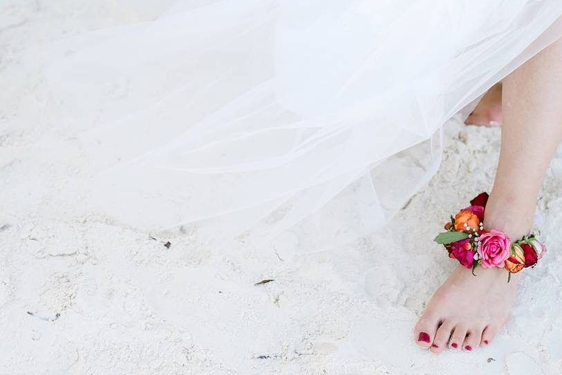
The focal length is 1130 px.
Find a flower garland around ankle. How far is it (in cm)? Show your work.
Position in the image: (487, 242)
Endpoints: (444, 227), (538, 260)
Apparent span = sqrt((538 - 444)**2 + (260 - 227)**2) = 100 px
True span ~ 11.5 cm
Depth = focal length * true span / apparent span = 1130 * 11.5 / 100 = 129.9 cm
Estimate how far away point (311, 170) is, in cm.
124.0
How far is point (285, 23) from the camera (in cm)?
119.4
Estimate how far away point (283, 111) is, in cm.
123.8
